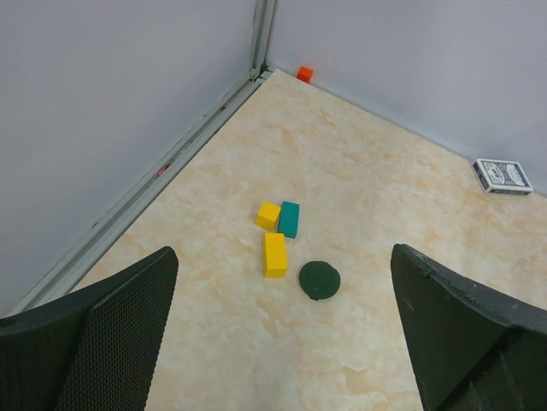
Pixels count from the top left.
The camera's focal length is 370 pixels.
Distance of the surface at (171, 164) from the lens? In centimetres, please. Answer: Around 57.8 cm.
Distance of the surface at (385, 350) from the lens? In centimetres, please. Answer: Around 43.2 cm.
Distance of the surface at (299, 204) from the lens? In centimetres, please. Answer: Around 53.5 cm.
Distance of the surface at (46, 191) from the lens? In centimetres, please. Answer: Around 39.7 cm.
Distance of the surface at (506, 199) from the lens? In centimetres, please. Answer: Around 62.4 cm.
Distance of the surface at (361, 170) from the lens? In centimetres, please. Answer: Around 59.9 cm.
